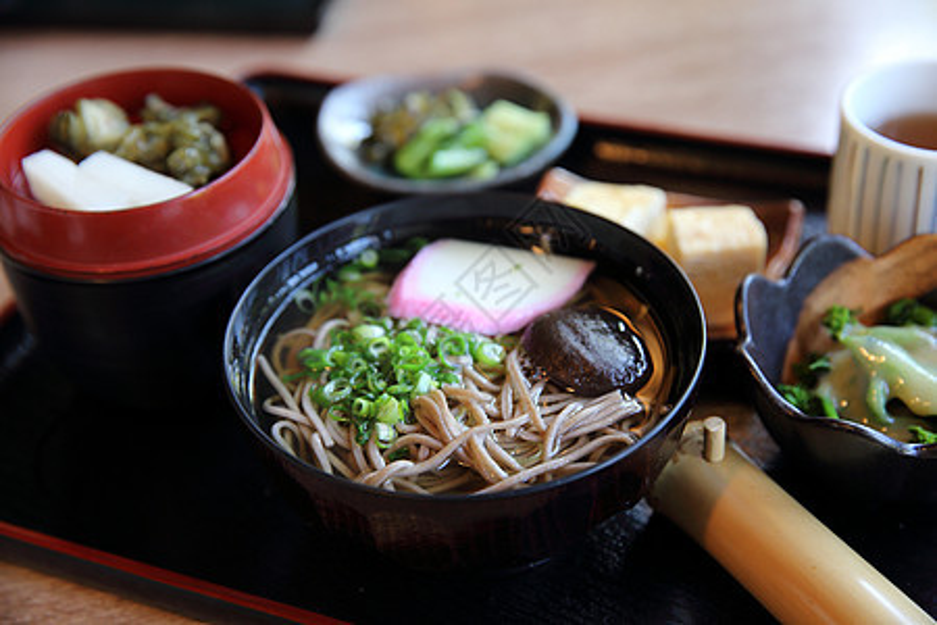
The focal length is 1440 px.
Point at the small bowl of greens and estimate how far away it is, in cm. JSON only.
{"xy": [444, 132], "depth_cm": 62.5}
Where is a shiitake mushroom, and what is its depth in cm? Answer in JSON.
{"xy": [588, 351], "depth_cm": 43.6}
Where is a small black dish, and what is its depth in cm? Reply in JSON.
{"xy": [484, 513], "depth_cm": 38.7}
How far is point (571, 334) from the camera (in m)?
0.442
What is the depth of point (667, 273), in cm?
45.0
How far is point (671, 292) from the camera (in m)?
0.448
